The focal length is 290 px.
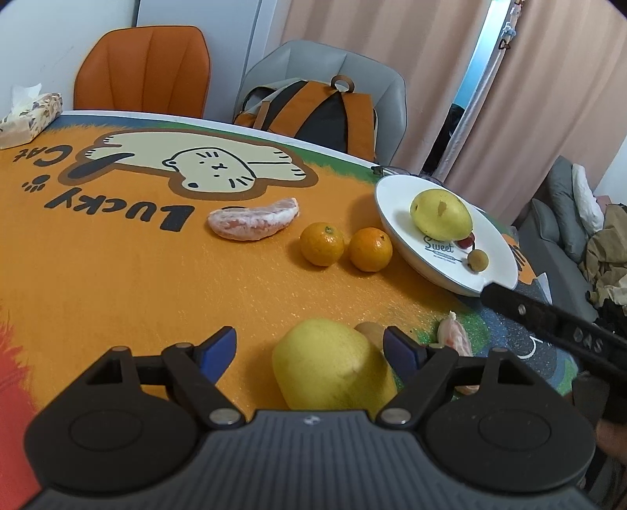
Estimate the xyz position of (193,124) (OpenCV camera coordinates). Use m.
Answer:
(-0.193, -0.225, 0.415)

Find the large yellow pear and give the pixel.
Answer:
[333,368]

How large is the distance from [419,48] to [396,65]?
15.7 cm

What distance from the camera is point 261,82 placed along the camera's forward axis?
0.682m

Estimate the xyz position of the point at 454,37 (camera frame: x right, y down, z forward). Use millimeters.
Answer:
(713, -1108, 991)

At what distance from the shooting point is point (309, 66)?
2.277 ft

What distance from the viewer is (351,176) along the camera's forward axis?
40.6 cm

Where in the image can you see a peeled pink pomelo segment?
(252,223)

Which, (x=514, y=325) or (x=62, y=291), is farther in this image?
(x=514, y=325)

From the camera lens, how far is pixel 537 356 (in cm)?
25.5

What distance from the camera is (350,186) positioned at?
0.386 meters

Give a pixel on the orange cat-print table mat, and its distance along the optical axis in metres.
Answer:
[117,282], 0.190 metres

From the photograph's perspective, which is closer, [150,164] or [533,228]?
[150,164]

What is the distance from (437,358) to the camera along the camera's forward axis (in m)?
0.088

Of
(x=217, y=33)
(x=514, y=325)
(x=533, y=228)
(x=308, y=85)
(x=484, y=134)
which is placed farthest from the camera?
(x=533, y=228)

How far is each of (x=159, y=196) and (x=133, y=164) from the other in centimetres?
8.5

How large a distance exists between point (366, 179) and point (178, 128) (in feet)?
1.004

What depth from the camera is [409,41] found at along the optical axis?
105.0cm

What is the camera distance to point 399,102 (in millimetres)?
668

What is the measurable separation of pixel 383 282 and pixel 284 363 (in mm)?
156
